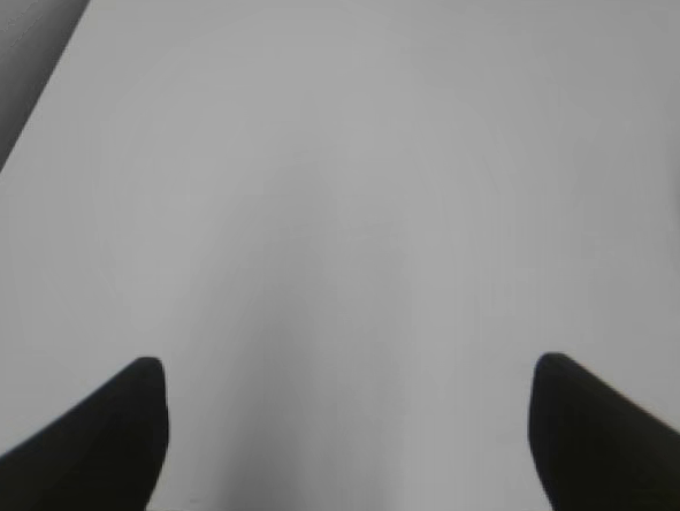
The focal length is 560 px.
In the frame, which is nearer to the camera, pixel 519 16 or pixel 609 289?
pixel 609 289

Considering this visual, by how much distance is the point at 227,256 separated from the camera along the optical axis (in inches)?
16.02

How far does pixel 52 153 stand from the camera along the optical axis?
0.449 metres

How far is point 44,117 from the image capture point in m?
0.469

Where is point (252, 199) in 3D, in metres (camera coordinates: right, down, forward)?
(-0.067, -0.043, 0.434)

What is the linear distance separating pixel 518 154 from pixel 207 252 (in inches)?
10.49

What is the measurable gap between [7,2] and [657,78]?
59.8 centimetres

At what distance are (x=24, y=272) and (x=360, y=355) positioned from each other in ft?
0.778

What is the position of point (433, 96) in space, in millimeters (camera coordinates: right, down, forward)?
(84, -144, 507)

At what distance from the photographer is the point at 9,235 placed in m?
0.408

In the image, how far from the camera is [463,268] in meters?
0.411

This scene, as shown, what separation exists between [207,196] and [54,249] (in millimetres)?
113

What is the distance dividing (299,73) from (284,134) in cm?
7.6

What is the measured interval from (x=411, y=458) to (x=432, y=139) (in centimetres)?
26.0

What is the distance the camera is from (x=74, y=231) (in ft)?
1.351

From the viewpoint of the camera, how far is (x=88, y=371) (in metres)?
0.358

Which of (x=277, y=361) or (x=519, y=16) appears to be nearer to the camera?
(x=277, y=361)

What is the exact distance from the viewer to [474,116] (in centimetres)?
49.6

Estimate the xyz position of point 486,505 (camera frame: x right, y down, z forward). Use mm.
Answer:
(83, 142, 331)

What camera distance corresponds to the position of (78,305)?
38.1 centimetres
